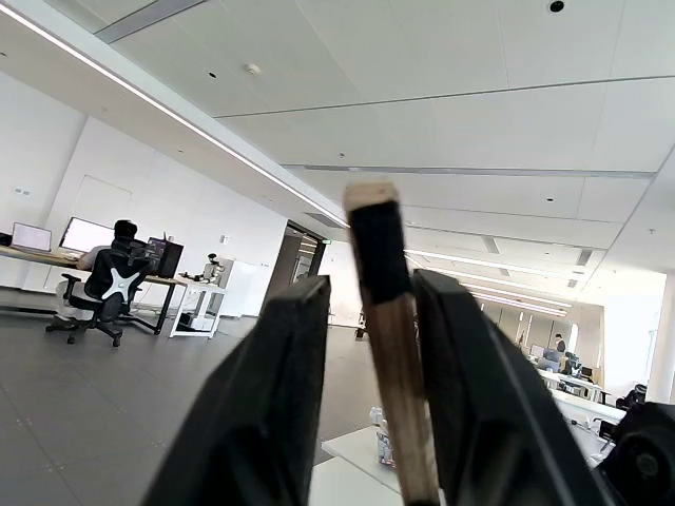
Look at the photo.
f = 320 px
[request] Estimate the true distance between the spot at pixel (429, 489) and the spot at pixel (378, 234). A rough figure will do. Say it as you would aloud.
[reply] eighty-one millimetres
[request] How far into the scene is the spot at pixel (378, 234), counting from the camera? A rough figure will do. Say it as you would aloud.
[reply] eighty millimetres
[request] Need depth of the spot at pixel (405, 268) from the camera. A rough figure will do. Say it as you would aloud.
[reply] eighty-three millimetres
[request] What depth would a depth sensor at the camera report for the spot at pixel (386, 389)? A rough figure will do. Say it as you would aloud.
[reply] eighty-nine millimetres
